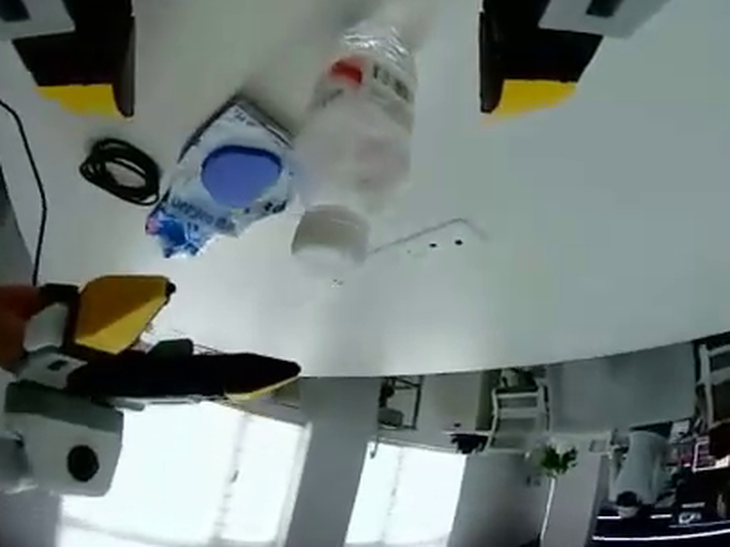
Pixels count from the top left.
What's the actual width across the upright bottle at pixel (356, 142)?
57 mm.
